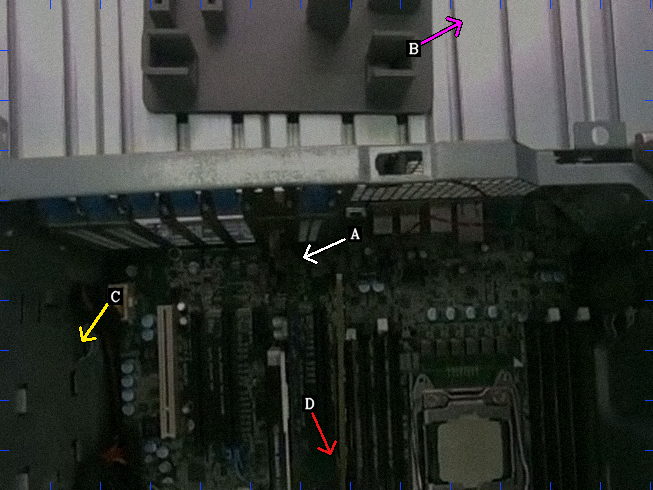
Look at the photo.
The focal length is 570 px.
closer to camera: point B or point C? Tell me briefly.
Point C is closer.
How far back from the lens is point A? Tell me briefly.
Point A sits about 38.7 cm away.
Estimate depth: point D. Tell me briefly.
About 37.1 cm.
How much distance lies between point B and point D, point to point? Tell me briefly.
roughly 32.5 cm
